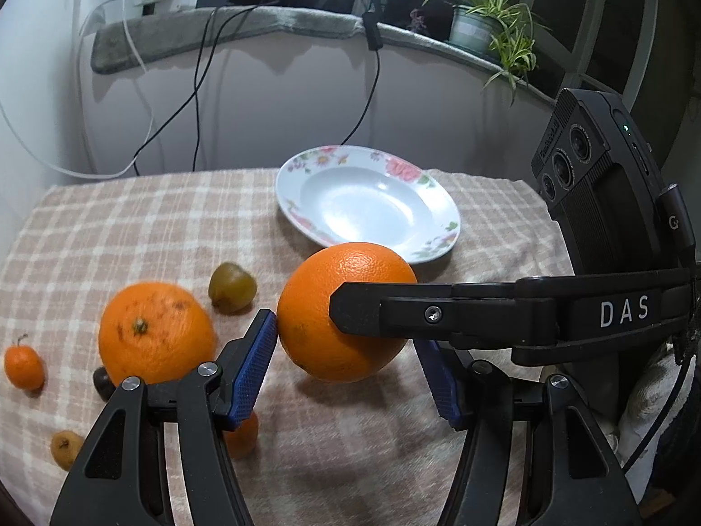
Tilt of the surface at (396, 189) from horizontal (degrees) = 25
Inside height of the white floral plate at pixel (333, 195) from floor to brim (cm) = 2.6
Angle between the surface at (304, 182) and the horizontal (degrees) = 32
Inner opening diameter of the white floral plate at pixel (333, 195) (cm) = 16.4
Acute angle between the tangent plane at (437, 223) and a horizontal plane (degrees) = 34
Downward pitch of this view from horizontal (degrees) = 47
